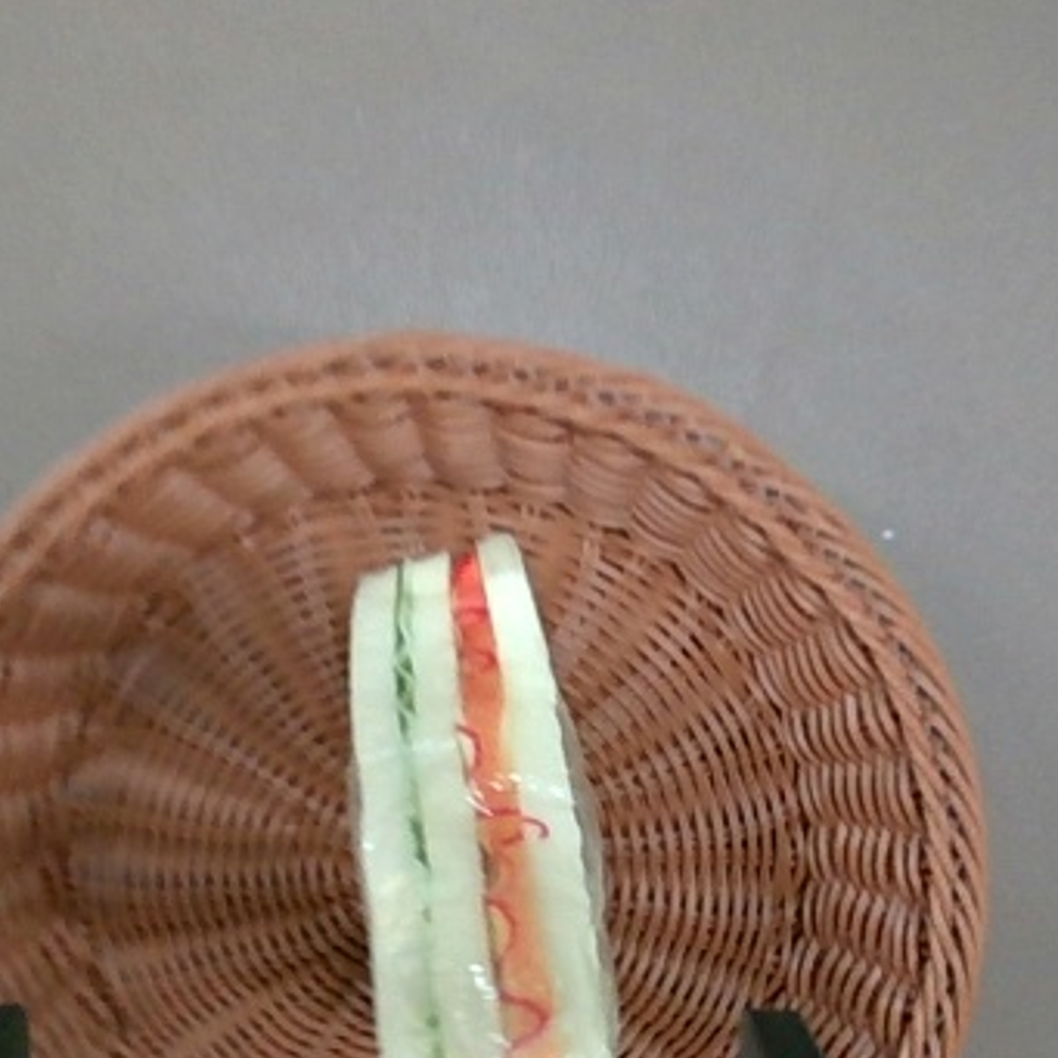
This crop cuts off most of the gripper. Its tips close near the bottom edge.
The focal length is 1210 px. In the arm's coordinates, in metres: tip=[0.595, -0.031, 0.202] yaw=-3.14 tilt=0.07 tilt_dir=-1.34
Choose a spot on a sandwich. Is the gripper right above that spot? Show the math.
Sandwich: pixel (476, 857)
Where the gripper would land: (432, 833)
Error right in the image ≈ 0.009 m
Error up in the image ≈ -0.004 m
Image right, in the arm's axes = (cos(yaw), sin(yaw)) = (cos(-3.14), sin(-3.14)) = (-1.000, -0.002)
Image up, in the arm's axes = (-sin(yaw), cos(yaw)) = (0.002, -1.000)
Move = error right · image right + error up · image up = 0.009 · (-1.000, -0.002) + (-0.004) · (0.002, -1.000) = (-0.009, 0.004) m
New position = tip + move = (0.595, -0.031) + (-0.009, 0.004) = (0.586, -0.027) m
Length of the move = √((-0.009)² + 0.004²) = 0.010 m
Lined up (within 0.02 m)? 0.010 < 0.02, so yes
